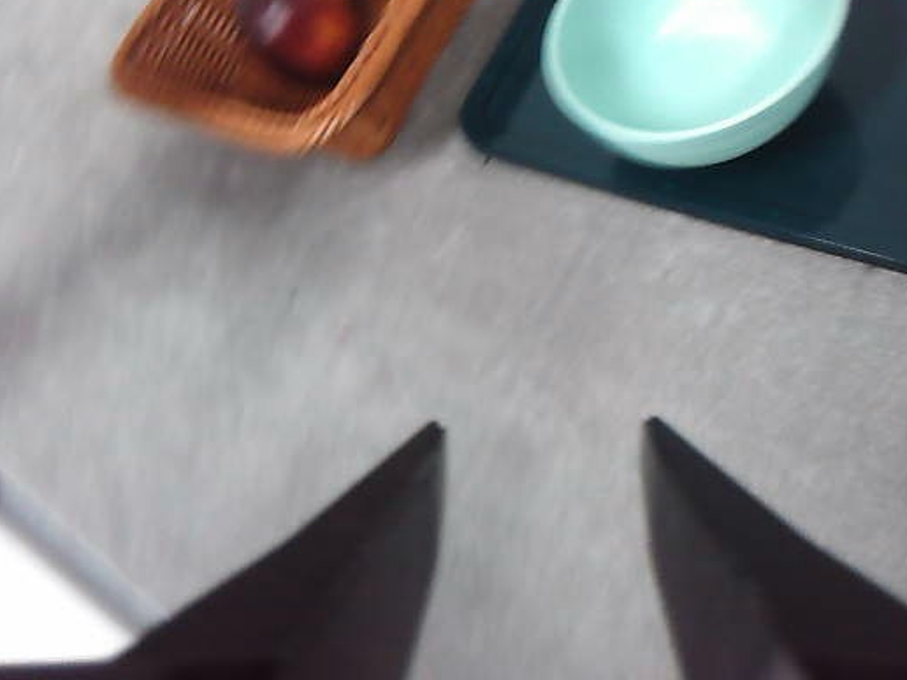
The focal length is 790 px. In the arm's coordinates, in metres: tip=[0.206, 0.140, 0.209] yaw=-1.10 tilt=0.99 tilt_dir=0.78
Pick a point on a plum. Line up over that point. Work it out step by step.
Plum: pixel (294, 23)
Spot straight below the gripper: (768, 610)
Error right in the picture ≈ -0.194 m
Error up in the picture ≈ 0.285 m
Picture right, in the arm's axes = (cos(yaw), sin(yaw)) = (cos(-1.10), sin(-1.10)) = (0.454, -0.891)
Picture up, in the arm's axes = (-sin(yaw), cos(yaw)) = (0.891, 0.454)
Move = error right · picture right + error up · picture up = -0.194 · (0.454, -0.891) + 0.285 · (0.891, 0.454) = (0.166, 0.302) m
Goal = tip + move = (0.206, 0.140) + (0.166, 0.302) = (0.372, 0.442) m
Length of the move = √(0.166² + 0.302²) = 0.345 m
Lined up to begin with (within 0.02 m)? 0.345 ≥ 0.02, so no
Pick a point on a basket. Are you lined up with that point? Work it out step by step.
Basket: pixel (385, 64)
Spot straight below the gripper: (768, 610)
Error right in the picture ≈ -0.135 m
Error up in the picture ≈ 0.239 m
Picture right, in the arm's axes = (cos(yaw), sin(yaw)) = (cos(-1.10), sin(-1.10)) = (0.454, -0.891)
Picture up, in the arm's axes = (-sin(yaw), cos(yaw)) = (0.891, 0.454)
Move = error right · picture right + error up · picture up = -0.135 · (0.454, -0.891) + 0.239 · (0.891, 0.454) = (0.152, 0.229) m
Goal = tip + move = (0.206, 0.140) + (0.152, 0.229) = (0.358, 0.369) m
Length of the move = √(0.152² + 0.229²) = 0.275 m
Lined up (within 0.02 m)? 0.275 ≥ 0.02, so no
